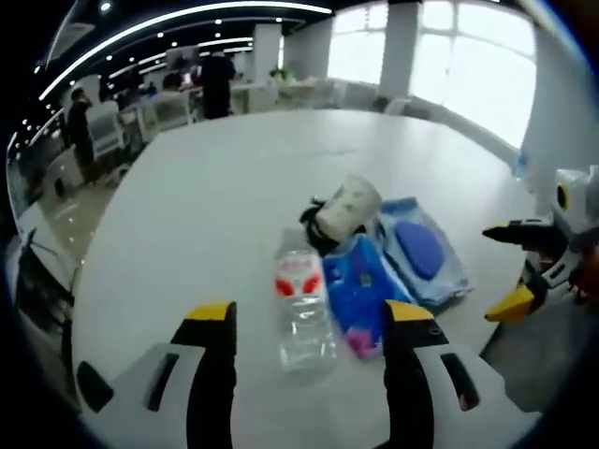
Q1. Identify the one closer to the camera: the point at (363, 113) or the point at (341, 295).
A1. the point at (341, 295)

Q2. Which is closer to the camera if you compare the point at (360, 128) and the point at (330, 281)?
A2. the point at (330, 281)

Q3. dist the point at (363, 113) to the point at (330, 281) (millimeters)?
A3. 1156 millimetres

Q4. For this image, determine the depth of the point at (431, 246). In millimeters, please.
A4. 278 millimetres

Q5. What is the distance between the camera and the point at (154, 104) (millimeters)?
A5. 1425 millimetres

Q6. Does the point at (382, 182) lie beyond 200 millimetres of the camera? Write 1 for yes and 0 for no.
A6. 1

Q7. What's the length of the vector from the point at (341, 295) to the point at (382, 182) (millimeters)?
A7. 310 millimetres

